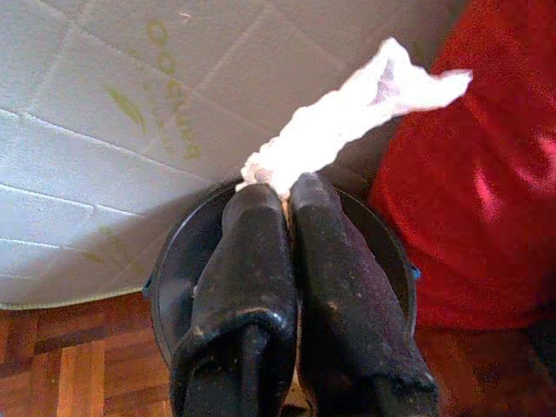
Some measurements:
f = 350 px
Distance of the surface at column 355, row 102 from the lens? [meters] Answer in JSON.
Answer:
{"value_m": 0.096}
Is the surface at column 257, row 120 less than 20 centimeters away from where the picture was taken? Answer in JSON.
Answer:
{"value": false}
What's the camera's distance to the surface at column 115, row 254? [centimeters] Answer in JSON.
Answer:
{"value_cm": 55.2}
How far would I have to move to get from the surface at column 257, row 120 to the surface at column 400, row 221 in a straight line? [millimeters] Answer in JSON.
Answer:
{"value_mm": 207}
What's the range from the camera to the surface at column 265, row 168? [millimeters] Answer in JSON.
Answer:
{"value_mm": 93}
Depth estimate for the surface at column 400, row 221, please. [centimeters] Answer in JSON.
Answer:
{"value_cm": 42.3}
